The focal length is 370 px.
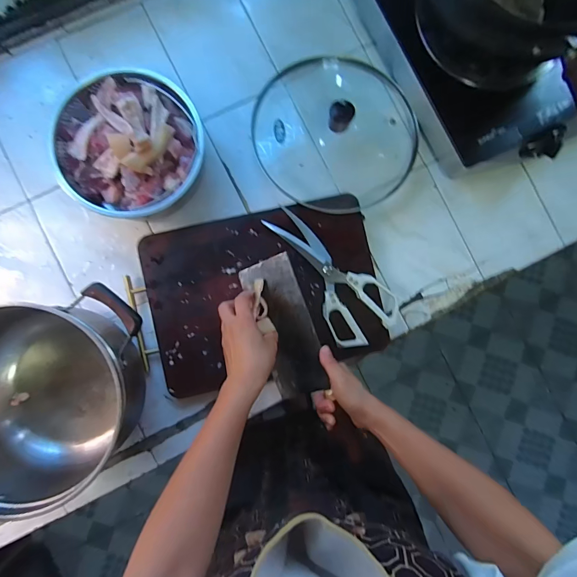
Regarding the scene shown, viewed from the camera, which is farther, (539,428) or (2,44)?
(539,428)

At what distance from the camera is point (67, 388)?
0.56 metres

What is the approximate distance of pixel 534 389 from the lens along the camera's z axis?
1.28 metres

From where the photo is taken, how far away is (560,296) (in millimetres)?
1318

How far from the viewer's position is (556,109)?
541 mm

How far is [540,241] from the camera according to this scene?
23.55 inches

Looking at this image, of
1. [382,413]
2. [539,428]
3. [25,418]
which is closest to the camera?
[382,413]

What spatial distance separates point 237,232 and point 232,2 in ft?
1.29

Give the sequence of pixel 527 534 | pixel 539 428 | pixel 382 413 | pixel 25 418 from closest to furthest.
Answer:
pixel 527 534, pixel 382 413, pixel 25 418, pixel 539 428

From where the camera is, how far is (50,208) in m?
0.57

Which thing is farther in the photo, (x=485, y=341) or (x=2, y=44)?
(x=485, y=341)

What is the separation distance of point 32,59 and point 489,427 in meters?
1.56

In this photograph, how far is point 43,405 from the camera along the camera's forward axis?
1.824 ft

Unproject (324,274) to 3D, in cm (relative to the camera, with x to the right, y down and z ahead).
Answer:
(5.4, -2.1, 55.6)

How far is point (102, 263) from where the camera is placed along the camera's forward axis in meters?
0.58

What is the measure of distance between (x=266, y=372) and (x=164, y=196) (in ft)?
0.96

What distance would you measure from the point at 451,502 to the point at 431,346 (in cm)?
96.4

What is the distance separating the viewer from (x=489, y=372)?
4.253 feet

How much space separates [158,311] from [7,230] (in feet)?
0.89

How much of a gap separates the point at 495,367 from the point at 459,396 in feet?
0.54

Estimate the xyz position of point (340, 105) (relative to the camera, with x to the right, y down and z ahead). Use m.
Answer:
(0.077, -0.270, 0.541)

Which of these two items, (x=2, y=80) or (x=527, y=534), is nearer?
(x=527, y=534)

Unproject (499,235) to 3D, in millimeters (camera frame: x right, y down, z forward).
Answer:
(345, -87, 600)
